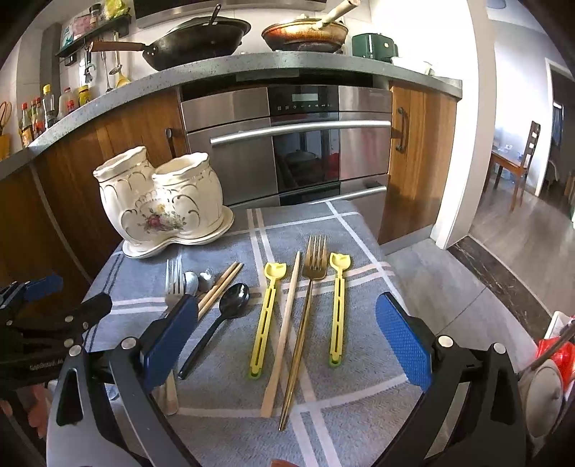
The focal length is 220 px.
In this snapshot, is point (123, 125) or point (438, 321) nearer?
point (123, 125)

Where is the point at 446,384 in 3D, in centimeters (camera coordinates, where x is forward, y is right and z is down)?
(4.2, 5.0, 4.6)

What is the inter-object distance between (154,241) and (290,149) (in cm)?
40.6

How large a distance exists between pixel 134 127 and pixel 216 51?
377 mm

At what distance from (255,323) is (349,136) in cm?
56.5

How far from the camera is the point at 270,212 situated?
14.37 inches

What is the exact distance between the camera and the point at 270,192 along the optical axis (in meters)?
0.593

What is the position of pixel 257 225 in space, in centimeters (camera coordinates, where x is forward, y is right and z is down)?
(33.8, -4.3, -1.6)

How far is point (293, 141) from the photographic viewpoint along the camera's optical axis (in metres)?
0.534

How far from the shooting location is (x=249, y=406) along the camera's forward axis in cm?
13.5

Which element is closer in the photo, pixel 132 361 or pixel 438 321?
pixel 132 361

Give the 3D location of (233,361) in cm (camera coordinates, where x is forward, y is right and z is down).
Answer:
(17.0, -4.5, 11.1)

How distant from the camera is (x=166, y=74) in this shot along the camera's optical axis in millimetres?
317

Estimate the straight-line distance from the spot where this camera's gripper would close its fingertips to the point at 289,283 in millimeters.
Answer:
114

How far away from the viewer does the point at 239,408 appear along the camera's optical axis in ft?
0.438

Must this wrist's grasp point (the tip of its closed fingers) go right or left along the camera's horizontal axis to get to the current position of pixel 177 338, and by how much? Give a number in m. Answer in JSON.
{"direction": "left", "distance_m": 0.047}

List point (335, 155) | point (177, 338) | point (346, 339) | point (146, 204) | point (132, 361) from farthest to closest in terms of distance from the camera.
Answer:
point (335, 155)
point (146, 204)
point (346, 339)
point (177, 338)
point (132, 361)

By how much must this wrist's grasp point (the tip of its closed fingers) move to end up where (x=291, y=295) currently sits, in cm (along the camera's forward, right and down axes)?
(9.5, 0.5, 2.6)

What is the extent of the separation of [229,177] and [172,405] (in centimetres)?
49.8

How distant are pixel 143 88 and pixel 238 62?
0.211 m

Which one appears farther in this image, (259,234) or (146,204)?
(259,234)

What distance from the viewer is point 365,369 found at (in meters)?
0.151

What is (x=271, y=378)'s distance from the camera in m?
0.155

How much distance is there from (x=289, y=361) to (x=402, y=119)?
29.64 inches

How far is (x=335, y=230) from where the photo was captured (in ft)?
1.021

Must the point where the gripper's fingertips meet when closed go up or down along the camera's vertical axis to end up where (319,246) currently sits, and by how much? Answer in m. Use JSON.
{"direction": "up", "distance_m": 0.022}

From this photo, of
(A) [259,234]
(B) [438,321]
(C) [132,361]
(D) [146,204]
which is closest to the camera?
(C) [132,361]
